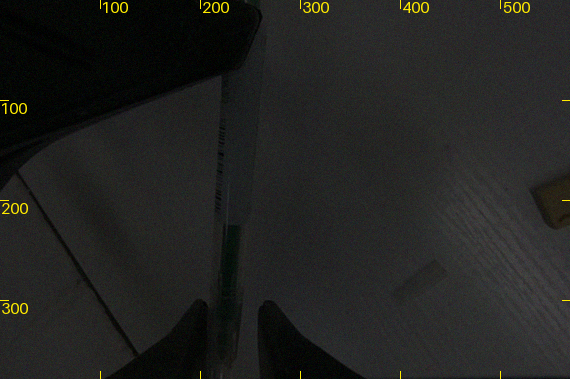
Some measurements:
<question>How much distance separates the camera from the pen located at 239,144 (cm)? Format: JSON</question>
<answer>{"estimate_cm": 10.4}</answer>
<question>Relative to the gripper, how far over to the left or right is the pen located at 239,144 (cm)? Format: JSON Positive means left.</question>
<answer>{"left_cm": -0.2}</answer>
